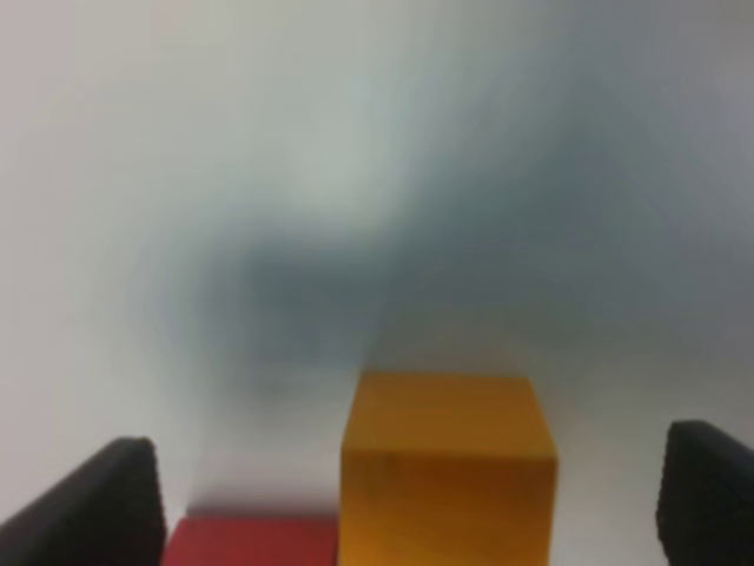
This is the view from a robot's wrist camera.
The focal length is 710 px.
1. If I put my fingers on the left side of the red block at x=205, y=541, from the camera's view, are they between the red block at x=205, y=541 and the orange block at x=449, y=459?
No
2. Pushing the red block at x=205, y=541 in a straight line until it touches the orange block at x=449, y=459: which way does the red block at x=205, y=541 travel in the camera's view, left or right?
Right
